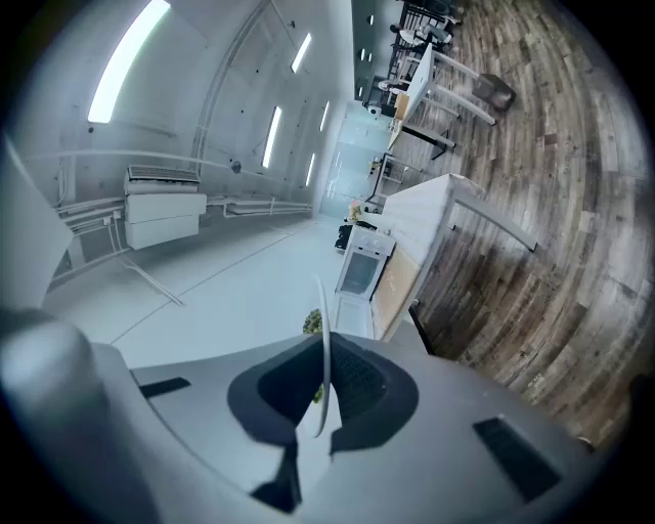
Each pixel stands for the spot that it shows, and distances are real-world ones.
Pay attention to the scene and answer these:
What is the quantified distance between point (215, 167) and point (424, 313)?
3844 mm

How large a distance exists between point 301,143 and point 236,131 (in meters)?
2.79

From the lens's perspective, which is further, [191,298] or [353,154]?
[353,154]

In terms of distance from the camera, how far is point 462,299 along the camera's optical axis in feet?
3.20

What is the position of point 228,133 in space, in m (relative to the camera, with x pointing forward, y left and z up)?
(2.092, 1.825, 2.315)

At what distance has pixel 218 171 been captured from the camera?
7.566 ft

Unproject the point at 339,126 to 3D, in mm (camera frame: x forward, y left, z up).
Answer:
(4527, -414, 4740)

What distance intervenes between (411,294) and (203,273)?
1681 mm

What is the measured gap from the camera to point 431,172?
6.369ft

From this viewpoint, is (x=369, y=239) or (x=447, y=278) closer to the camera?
(x=369, y=239)

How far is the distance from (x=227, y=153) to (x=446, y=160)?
11.891ft

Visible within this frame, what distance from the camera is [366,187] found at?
5101 mm

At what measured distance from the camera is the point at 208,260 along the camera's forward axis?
149.0 cm

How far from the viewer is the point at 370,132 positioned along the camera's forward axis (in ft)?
14.88

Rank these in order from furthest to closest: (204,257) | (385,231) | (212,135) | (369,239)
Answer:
1. (212,135)
2. (204,257)
3. (385,231)
4. (369,239)

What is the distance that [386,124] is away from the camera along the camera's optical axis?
436.0 cm

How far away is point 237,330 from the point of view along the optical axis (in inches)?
34.18

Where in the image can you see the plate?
(326, 354)
